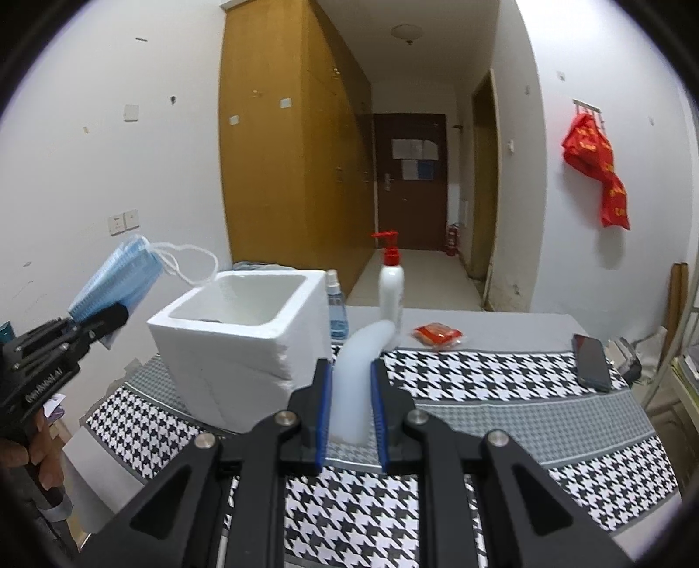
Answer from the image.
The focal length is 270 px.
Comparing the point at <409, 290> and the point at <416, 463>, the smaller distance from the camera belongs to the point at <416, 463>.
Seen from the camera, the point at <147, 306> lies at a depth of 1.03 m.
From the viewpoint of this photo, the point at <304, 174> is 1.36 m away.
